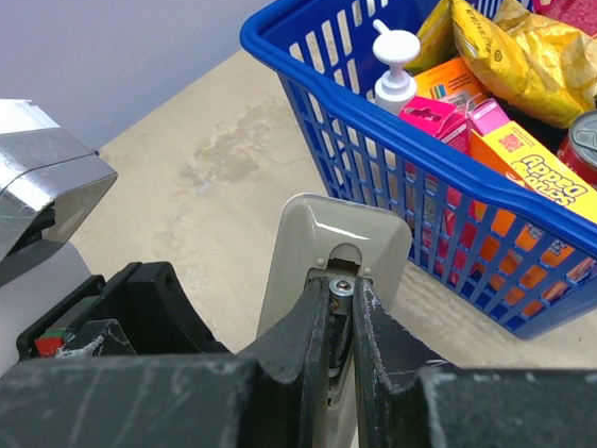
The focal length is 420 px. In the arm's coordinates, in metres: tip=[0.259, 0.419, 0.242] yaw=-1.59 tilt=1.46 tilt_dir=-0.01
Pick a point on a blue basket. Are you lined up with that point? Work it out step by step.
Blue basket: pixel (314, 36)
Where the gripper would land if it went straight down: (342, 287)
Error right in the picture ≈ -0.025 m
Error up in the picture ≈ 0.225 m
Picture right, in the arm's axes = (cos(yaw), sin(yaw)) = (cos(-1.59), sin(-1.59)) = (-0.019, -1.000)
Picture up, in the arm's axes = (-sin(yaw), cos(yaw)) = (1.000, -0.019)
Move = error right * picture right + error up * picture up = -0.025 * (-0.019, -1.000) + 0.225 * (1.000, -0.019) = (0.225, 0.021) m
Goal = tip + move = (0.259, 0.419) + (0.225, 0.021) = (0.484, 0.440) m
Distance to move = sqrt(0.225^2 + 0.021^2) = 0.226 m
Lined up (within 0.02 m)? 0.226 >= 0.02, so no
